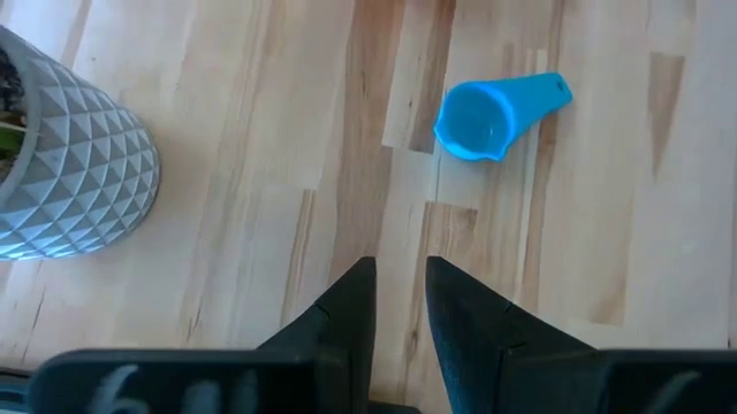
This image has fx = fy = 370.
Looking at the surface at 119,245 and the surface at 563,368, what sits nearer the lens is the surface at 563,368.
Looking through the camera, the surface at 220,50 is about 31.9 cm away.
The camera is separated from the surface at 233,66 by 31.7 cm.
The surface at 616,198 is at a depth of 31.7 cm.
